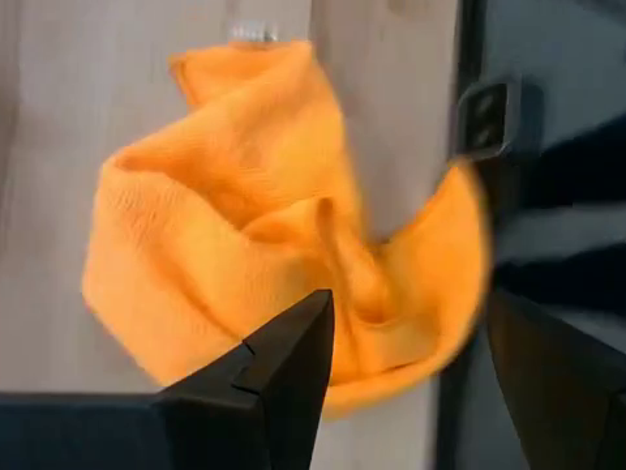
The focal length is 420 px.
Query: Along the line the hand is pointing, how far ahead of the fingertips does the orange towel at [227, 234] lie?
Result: 6 cm
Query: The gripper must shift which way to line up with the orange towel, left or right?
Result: left
